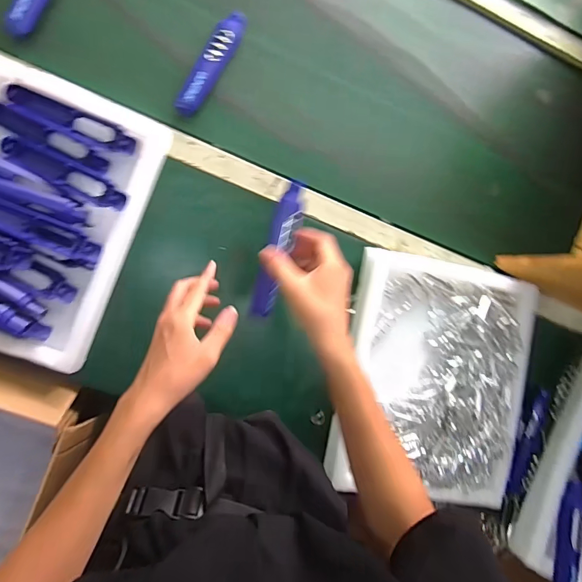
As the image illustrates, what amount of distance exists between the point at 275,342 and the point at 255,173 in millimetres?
259

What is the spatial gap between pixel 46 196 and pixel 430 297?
22.38 inches

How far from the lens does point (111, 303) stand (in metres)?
0.57

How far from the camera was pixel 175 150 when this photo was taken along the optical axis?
1.854 ft

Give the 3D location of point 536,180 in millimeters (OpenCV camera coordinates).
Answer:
(448, -206, 731)

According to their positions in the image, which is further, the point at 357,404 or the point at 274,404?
the point at 274,404

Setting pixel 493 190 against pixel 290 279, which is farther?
pixel 493 190

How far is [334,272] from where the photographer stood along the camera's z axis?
1.477ft

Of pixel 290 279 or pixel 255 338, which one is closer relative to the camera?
pixel 290 279

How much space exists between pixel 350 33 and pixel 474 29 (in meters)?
0.23

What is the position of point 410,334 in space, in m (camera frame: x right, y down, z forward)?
(0.183, 0.063, 0.633)

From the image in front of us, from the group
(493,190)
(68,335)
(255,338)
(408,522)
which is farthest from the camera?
(493,190)

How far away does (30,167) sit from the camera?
0.50m

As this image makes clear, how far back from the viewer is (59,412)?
0.54m

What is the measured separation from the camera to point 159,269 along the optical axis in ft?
1.94

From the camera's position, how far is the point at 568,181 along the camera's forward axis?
71.3cm

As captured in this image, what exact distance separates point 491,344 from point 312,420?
299mm

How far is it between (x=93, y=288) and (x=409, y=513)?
0.46 metres

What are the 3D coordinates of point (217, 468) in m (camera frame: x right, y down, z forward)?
(-0.080, 0.187, 0.449)

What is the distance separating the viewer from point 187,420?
0.50 meters

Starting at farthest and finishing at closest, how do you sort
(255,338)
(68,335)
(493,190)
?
(493,190) → (255,338) → (68,335)

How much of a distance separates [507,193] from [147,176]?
61.2 centimetres

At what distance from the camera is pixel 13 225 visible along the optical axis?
1.642ft
